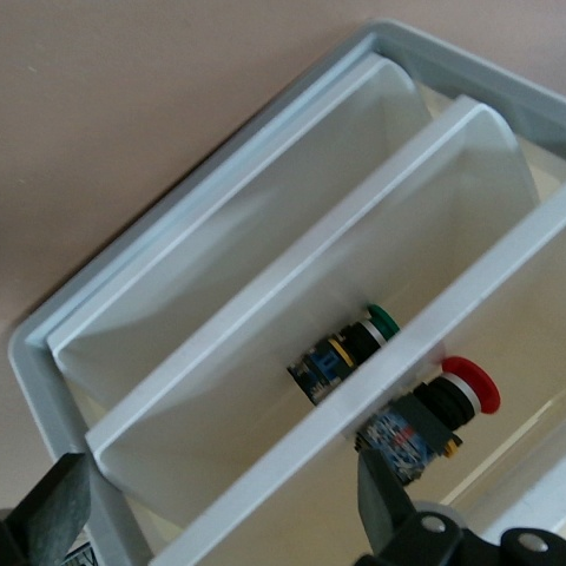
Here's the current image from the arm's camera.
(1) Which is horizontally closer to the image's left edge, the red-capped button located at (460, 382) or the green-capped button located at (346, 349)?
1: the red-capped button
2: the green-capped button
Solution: 2: the green-capped button
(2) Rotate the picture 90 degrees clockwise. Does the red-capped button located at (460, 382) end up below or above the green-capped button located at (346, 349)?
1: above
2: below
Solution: 2: below
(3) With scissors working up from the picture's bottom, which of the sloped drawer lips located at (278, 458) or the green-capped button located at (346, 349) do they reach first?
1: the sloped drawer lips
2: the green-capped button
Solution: 1: the sloped drawer lips
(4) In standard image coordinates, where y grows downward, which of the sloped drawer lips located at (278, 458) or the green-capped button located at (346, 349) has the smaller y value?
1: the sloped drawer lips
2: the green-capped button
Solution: 2: the green-capped button
